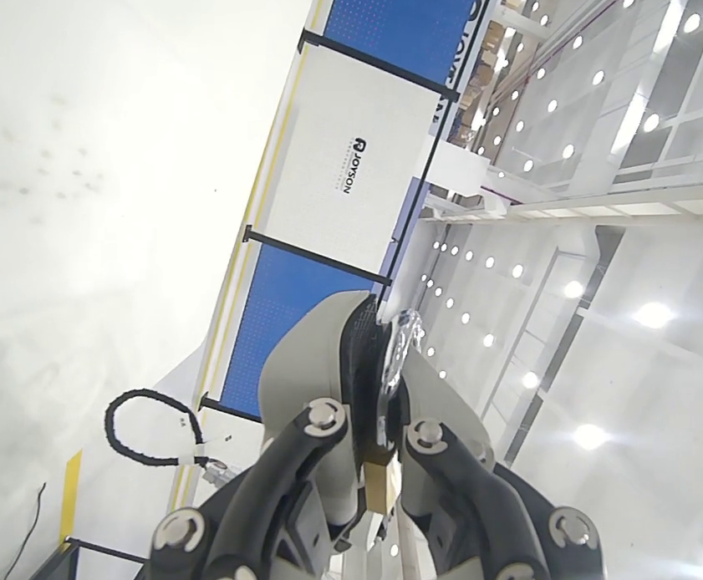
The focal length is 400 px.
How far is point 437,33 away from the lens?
2849 millimetres

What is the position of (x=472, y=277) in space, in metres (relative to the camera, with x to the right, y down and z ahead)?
(3.358, -0.344, 10.942)

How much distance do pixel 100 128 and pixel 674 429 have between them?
330.01 inches

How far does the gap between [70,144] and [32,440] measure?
0.244 metres

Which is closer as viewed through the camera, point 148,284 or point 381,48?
point 148,284

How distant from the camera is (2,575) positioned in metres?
1.349

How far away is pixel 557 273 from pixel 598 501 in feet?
15.875

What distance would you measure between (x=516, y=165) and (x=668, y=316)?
4.966 meters

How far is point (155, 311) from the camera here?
0.486 meters

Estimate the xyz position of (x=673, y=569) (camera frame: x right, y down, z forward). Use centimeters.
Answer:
(530.2, 458.4, 544.2)

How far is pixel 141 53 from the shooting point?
11.61 inches

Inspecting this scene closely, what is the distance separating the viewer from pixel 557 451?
7.826m

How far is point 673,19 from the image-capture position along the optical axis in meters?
6.546

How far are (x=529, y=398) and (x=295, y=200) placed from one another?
25.810ft

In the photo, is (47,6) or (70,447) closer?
(47,6)

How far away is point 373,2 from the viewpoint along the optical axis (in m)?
2.849

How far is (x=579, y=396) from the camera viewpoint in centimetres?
770.5

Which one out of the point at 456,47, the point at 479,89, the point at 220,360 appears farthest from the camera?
the point at 479,89

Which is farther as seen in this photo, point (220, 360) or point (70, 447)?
point (220, 360)

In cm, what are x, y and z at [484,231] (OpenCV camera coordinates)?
(363.0, -161.3, 1086.3)

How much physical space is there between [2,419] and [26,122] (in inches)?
8.13

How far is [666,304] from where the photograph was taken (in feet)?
21.380

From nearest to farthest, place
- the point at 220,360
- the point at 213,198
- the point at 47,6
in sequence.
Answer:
1. the point at 47,6
2. the point at 213,198
3. the point at 220,360
